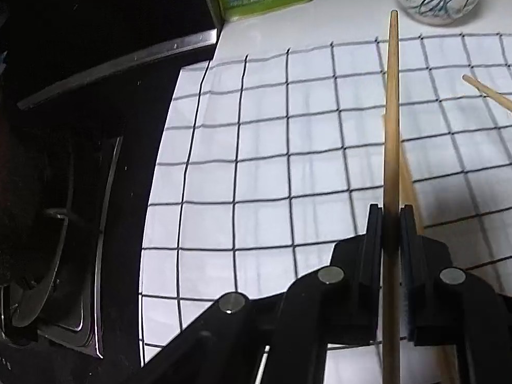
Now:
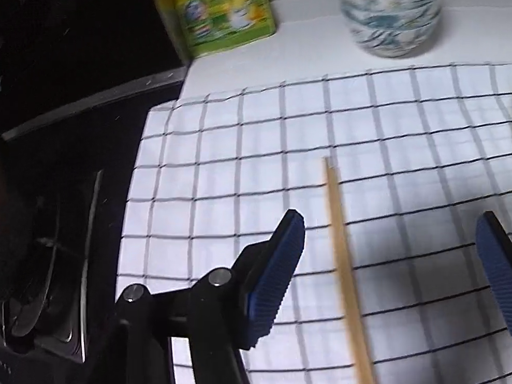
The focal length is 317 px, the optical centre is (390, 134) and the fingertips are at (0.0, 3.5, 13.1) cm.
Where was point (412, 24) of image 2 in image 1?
out of view
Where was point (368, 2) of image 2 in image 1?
out of view
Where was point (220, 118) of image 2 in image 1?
[264, 77]
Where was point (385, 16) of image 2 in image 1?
out of view
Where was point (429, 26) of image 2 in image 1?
out of view
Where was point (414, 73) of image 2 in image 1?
[464, 39]
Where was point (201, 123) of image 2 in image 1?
[242, 83]
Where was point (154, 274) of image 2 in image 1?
[188, 246]
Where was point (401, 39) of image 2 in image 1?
[452, 5]
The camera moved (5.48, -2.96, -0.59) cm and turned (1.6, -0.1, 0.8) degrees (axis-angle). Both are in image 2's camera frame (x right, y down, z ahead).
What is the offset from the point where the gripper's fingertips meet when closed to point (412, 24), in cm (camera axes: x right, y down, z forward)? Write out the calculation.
Same point in image 1: out of view, so can't triangulate
Estimated depth ≈ 32.0 cm
Right of the camera ≈ 2.3 cm
Down from the camera ≈ -11.6 cm
Offset = (right, down, depth) − fingertips = (2.3, -11.6, 32.0) − (0.0, 3.5, 13.1) = (2.3, -15.1, 18.9) cm
Is that point where the fingertips would close? no
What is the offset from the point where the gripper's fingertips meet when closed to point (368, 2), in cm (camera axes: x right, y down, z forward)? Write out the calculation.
Same point in image 1: out of view, so can't triangulate
Estimated depth ≈ 29.7 cm
Right of the camera ≈ -2.2 cm
Down from the camera ≈ -13.2 cm
Offset = (right, down, depth) − fingertips = (-2.2, -13.2, 29.7) − (0.0, 3.5, 13.1) = (-2.2, -16.7, 16.6) cm
Is that point where the fingertips would close? no
